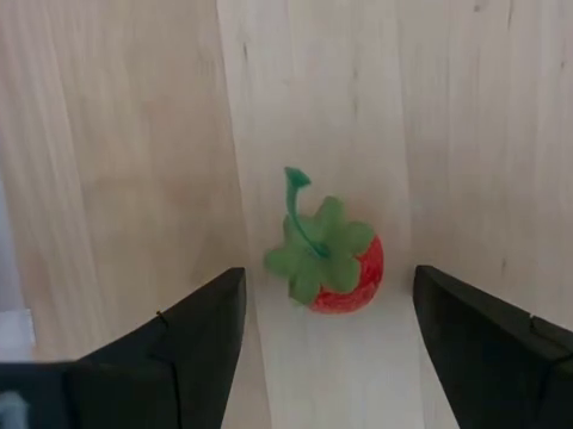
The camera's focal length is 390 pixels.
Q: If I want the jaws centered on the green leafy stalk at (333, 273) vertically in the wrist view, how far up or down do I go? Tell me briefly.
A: Just 0.1 cm up.
